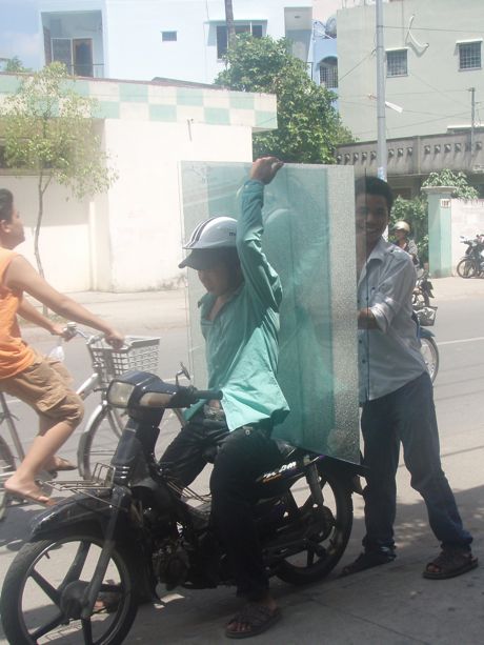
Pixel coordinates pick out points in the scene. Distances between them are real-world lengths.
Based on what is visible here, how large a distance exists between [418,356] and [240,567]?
4.26 feet

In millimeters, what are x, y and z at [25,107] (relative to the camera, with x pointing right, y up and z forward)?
(-4014, 3985, 15617)

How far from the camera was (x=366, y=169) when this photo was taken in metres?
3.84

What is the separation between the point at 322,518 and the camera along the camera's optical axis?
12.7 ft

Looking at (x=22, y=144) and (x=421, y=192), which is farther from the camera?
(x=421, y=192)

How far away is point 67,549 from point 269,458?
2.91 ft

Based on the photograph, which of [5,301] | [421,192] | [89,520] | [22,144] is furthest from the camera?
[421,192]

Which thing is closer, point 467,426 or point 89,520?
point 89,520

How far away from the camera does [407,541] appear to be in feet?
15.0

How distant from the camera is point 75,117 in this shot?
15.4 m

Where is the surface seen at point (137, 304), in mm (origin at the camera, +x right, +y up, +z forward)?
(-2188, 374, 17578)

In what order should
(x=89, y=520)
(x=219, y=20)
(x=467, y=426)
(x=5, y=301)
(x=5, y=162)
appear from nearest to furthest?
(x=89, y=520)
(x=5, y=301)
(x=467, y=426)
(x=5, y=162)
(x=219, y=20)

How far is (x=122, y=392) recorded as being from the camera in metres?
3.33

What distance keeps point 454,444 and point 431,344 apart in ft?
8.67

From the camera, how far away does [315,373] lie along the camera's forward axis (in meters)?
3.75

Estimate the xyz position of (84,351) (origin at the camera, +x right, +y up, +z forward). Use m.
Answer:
(-2.18, -0.41, 11.65)

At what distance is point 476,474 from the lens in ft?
19.1

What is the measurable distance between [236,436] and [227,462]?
0.11m

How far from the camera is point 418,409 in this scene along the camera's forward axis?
3.89 m

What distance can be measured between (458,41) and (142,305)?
979 inches

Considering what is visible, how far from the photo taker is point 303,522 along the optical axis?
3.79 metres

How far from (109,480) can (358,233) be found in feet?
5.21

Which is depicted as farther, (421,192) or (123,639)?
(421,192)
